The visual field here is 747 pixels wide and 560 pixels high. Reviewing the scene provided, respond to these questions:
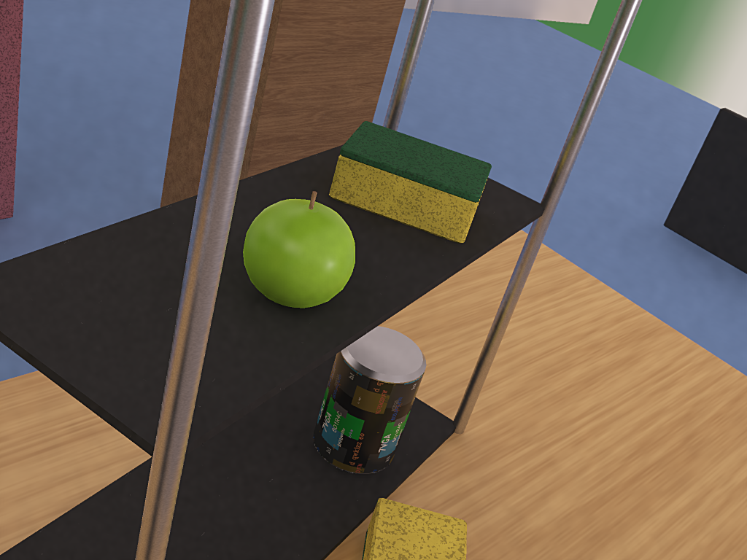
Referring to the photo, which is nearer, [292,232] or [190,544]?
[292,232]

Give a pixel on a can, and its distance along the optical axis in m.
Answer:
(368, 401), 0.701 m

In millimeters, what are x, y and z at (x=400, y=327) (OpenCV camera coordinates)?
(30, 52, 968)

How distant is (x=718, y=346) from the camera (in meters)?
2.41

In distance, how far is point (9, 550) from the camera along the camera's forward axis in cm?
59.8

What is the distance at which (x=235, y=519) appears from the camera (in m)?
0.67

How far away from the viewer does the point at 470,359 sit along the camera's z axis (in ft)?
3.11

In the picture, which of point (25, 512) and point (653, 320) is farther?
point (653, 320)

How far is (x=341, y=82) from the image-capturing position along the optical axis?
1823 mm

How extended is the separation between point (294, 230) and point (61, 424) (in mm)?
361

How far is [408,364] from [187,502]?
0.670ft

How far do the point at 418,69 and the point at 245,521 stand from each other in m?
3.39

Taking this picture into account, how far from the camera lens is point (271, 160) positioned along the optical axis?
180.2 cm

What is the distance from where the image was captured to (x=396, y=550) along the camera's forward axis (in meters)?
0.64

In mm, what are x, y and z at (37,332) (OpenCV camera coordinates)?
(-164, 26, 424)

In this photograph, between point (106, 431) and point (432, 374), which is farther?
point (432, 374)

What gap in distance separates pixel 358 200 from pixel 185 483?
0.27 metres

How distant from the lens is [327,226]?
472 millimetres
